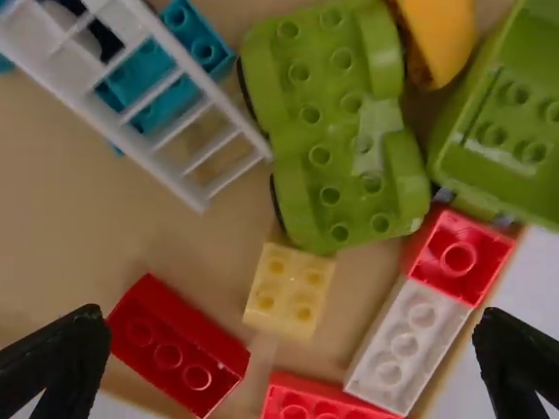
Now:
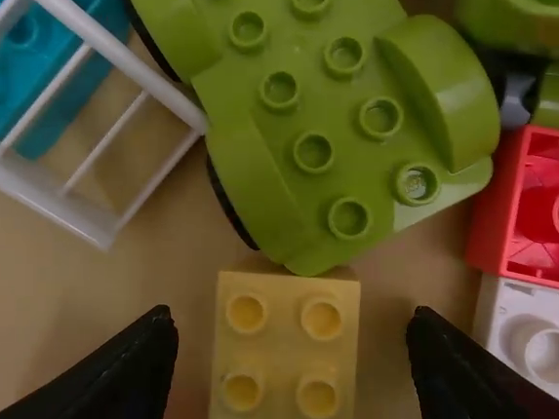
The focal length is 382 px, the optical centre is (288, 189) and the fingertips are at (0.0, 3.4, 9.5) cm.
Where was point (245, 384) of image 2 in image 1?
[267, 299]
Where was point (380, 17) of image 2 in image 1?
[388, 123]
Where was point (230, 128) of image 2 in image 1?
[287, 168]
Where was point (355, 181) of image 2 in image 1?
[348, 214]
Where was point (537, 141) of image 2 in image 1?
[447, 217]
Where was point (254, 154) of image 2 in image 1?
[297, 187]
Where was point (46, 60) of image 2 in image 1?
[182, 100]
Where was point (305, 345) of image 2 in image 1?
[301, 287]
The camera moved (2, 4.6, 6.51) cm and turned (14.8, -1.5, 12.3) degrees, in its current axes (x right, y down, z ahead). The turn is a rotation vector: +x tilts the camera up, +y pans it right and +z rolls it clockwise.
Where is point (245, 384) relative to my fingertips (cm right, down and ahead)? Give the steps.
In image 1: (267, 299)
Lens distortion: small
With the camera's turn undone = (267, 299) rotated by (-14.8, 1.5, -12.3) degrees = (313, 418)
Shift in x = 313 - 245 = 68 px
Pixels from centre = 313 - 288 = 25 px
Depth = (focal length * move right - pixels from centre * move ahead) / shift = (382 * 2 - 25 * 6.51) / 68 = (764 - 162.75) / 68 = 601.25 / 68 = 8.8 cm
Right of the camera = (x - centre x) * depth / focal length = (245 - 288) * 8.8 / 382 = -1.0 cm
Down from the camera = (y - centre y) * depth / focal length = (384 - 189) * 8.8 / 382 = 4.5 cm
From the fingertips = (right, down, depth) - fingertips = (-1.0, 4.5, 8.8) - (0.0, 3.4, 9.5) = (-1.0, 1.1, -0.7) cm
Would closing now pinch that exact spot? yes
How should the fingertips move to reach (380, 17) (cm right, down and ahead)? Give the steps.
In image 1: (388, 123)
Lens distortion: small
With the camera's turn undone = (388, 123) rotated by (-14.8, 1.5, -12.3) degrees = (391, 201)
Shift in y = 201 - 17 = 184 px
Pixels from centre = 201 - 189 = 12 px
Depth = (focal length * move down - pixels from centre * move ahead) / shift = (382 * 4.6 - 12 * 6.51) / 184 = (1757.2 - 78.12) / 184 = 1679.08 / 184 = 9.1 cm
Right of the camera = (x - centre x) * depth / focal length = (380 - 288) * 9.1 / 382 = 2.2 cm
Down from the camera = (y - centre y) * depth / focal length = (17 - 189) * 9.1 / 382 = -4.1 cm
From the fingertips = (right, down, depth) - fingertips = (2.2, -4.1, 9.1) - (0.0, 3.4, 9.5) = (2.2, -7.5, -0.4) cm
Would closing now pinch that exact spot? no
